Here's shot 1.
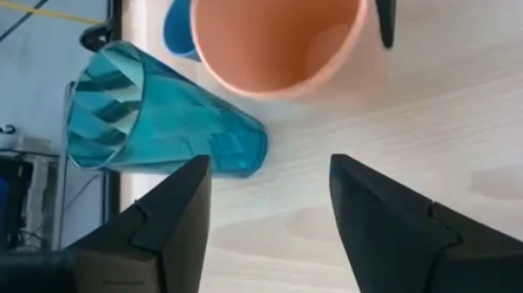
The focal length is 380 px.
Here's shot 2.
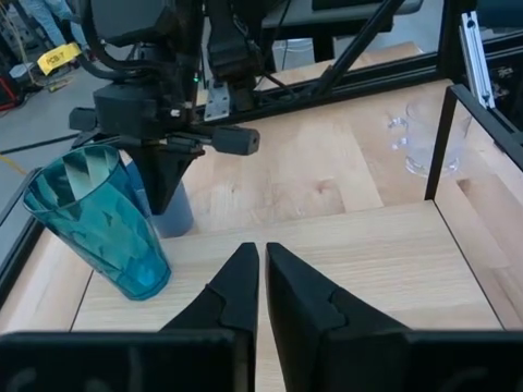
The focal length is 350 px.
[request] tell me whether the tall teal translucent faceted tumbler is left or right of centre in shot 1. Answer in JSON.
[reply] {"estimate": "left"}
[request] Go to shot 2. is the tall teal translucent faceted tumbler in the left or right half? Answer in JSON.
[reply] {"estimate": "left"}
